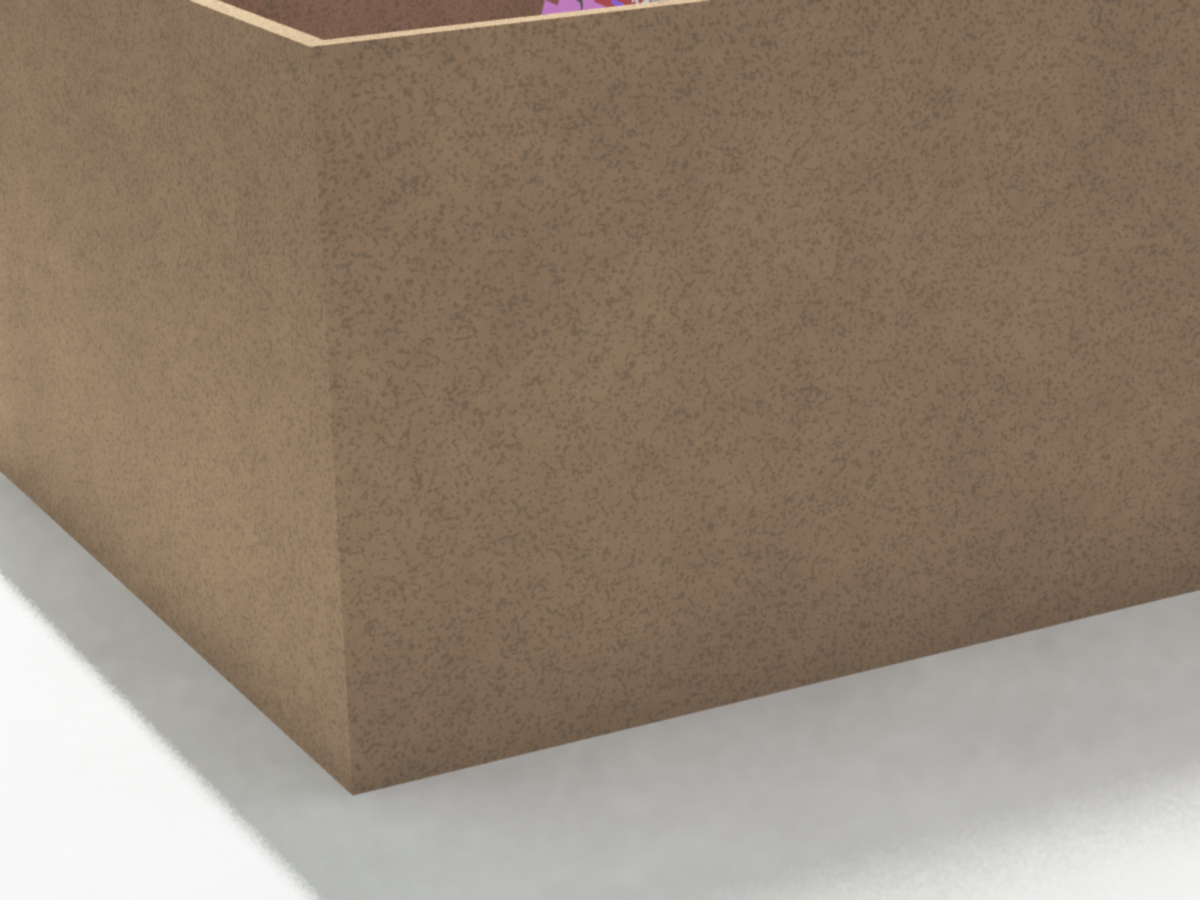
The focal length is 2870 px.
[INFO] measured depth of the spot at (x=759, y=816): 817 millimetres.
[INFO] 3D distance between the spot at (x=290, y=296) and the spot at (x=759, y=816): 199 millimetres.
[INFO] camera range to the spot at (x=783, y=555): 887 millimetres.
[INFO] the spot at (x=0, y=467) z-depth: 1125 millimetres.
